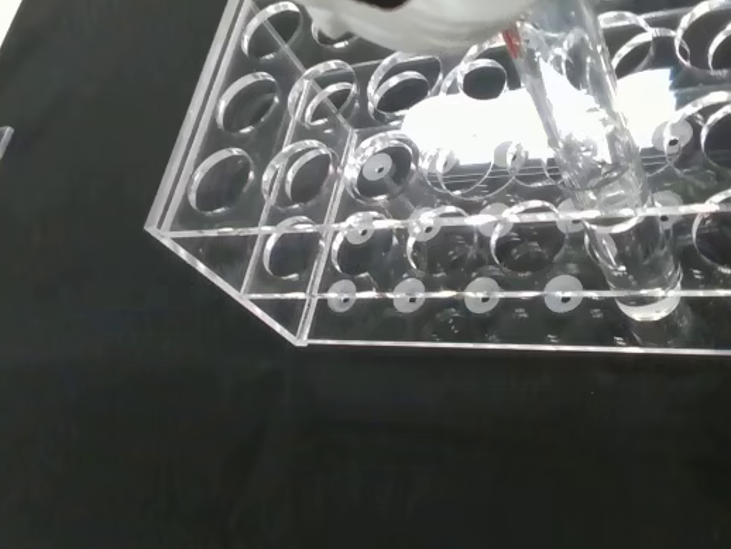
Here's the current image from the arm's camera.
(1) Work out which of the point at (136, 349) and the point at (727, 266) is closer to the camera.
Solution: Between the point at (136, 349) and the point at (727, 266), the one more in the foreground is the point at (727, 266).
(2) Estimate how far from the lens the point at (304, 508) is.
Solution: The picture puts the point at (304, 508) at a depth of 9.7 in.
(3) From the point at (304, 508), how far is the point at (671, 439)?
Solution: As the crow flies, the point at (304, 508) to the point at (671, 439) is 4.1 in.
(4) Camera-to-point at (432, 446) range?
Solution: Seen from the camera, the point at (432, 446) lies at a depth of 9.4 in.
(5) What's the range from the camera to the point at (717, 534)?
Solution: The distance from the camera to the point at (717, 534) is 7.7 in.
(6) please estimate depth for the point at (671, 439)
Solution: Measured from the camera, the point at (671, 439) is 8.2 in away.
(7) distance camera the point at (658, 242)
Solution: From where the picture was taken, the point at (658, 242) is about 8.0 in away.
